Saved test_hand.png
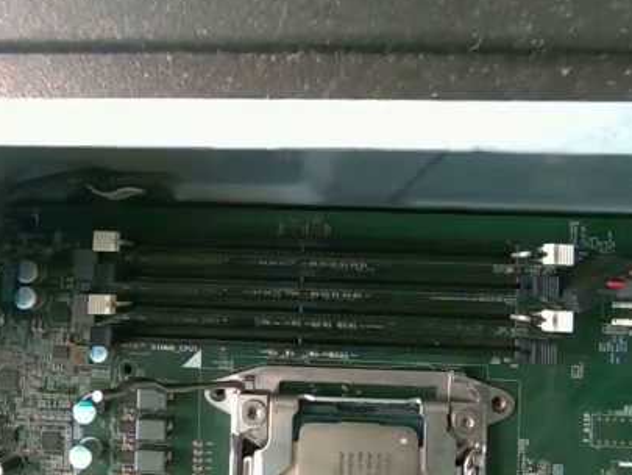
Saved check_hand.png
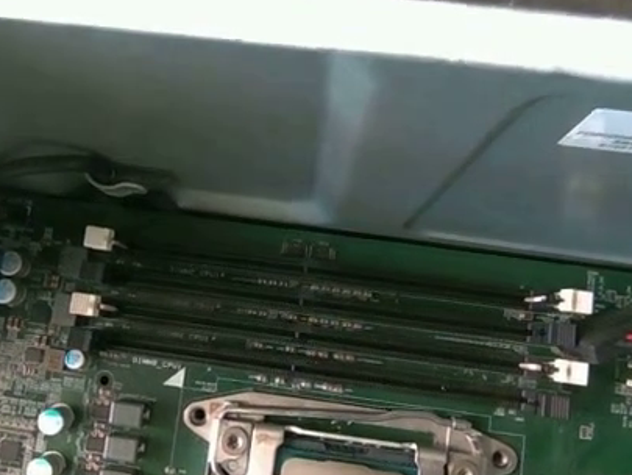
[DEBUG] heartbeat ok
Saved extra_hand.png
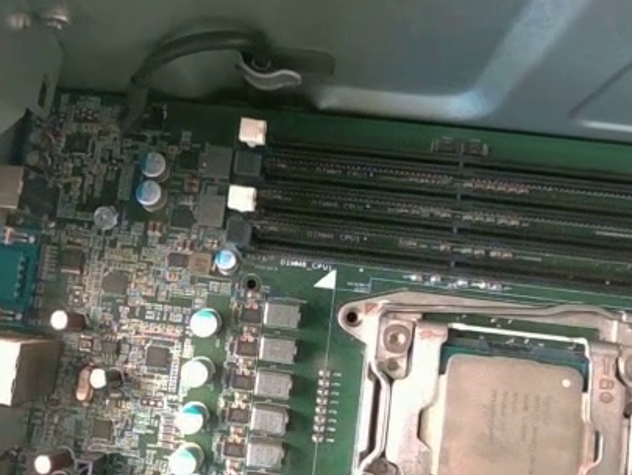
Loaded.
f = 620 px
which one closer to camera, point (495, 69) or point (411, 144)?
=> point (495, 69)
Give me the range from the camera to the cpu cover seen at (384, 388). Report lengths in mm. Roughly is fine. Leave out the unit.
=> 182
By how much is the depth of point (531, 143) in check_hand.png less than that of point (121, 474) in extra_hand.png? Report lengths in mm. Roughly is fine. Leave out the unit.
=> 76
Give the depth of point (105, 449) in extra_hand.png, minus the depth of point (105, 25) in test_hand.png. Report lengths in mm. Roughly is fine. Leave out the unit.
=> 122
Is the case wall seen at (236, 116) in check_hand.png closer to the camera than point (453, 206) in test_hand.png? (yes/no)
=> Yes.
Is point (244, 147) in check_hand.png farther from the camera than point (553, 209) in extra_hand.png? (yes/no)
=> No.
